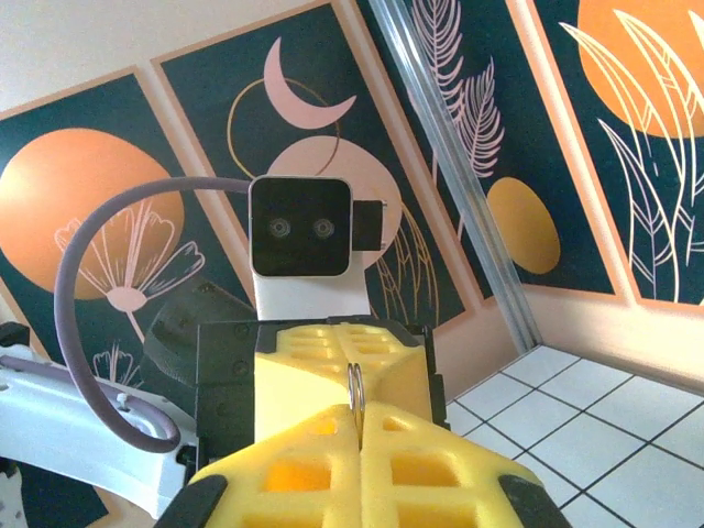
Q1. Would you say point (58, 481) is behind point (450, 387), depth-wise, from the camera's view?
A1. No.

Q2. Pick the nearer of point (338, 112) and point (343, 315).
A2. point (343, 315)

Q3. Find the distance between point (608, 68) and the camera. Use centimeters.
A3. 47.0

Q4. Give the depth of point (371, 374) relative to the camera. Use centimeters.
A4. 10.4

Q5. Tell me the distance from the viewpoint to point (563, 20). Use centimeters.
A5. 49.2

Q6. I need the actual distance from point (343, 315) to point (608, 68), not the on-screen one. Use centimeters.
A6. 46.4

